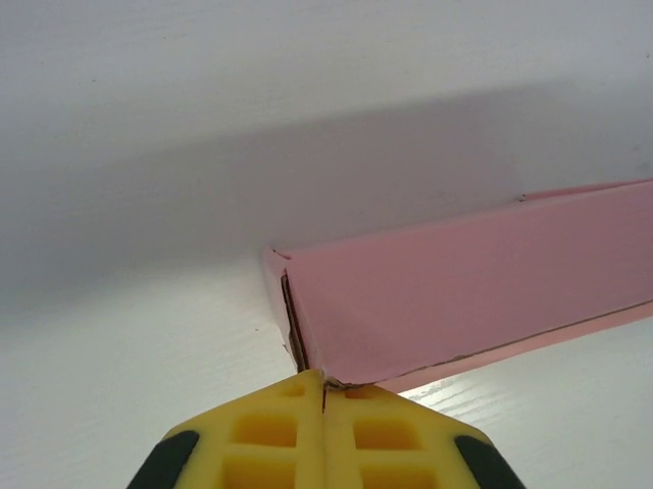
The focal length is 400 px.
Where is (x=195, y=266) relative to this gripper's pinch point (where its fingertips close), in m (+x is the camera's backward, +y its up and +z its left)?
(-0.101, 0.024, 0.064)

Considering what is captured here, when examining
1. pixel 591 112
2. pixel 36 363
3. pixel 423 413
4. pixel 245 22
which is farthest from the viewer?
pixel 591 112

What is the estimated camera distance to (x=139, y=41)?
19.5 centimetres

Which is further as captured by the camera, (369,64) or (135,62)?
(369,64)

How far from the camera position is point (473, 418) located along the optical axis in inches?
8.53

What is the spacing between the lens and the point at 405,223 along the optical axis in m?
0.215

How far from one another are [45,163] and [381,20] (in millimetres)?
186

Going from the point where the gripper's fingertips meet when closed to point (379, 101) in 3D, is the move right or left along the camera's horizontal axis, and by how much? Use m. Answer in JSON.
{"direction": "right", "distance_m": 0.028}

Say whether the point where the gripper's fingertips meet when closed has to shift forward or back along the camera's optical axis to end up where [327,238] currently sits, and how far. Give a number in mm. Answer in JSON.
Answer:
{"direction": "forward", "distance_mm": 113}

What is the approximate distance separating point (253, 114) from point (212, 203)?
5.0 cm

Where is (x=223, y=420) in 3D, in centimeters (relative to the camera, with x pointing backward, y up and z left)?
(-6.9, -3.0, 1.7)

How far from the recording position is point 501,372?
22.1 centimetres

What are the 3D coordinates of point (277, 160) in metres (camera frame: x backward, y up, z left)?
(-0.204, 0.043, 0.024)

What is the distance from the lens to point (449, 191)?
0.221 metres

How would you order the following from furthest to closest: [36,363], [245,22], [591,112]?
1. [591,112]
2. [245,22]
3. [36,363]

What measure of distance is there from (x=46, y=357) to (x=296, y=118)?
6.46 inches

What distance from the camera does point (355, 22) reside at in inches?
8.54

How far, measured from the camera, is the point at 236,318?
0.196m

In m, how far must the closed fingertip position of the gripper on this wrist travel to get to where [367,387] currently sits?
0.014

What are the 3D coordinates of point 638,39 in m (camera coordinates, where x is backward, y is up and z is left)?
(-0.251, 0.130, -0.199)

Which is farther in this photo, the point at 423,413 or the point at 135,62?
the point at 135,62

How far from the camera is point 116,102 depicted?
192 millimetres

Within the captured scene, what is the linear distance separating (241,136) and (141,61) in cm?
6.0

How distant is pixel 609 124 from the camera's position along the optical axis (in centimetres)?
24.4

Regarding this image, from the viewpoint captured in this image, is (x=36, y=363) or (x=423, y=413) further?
(x=36, y=363)

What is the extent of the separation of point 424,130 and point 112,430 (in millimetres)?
217

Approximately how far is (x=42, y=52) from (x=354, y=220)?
0.557ft
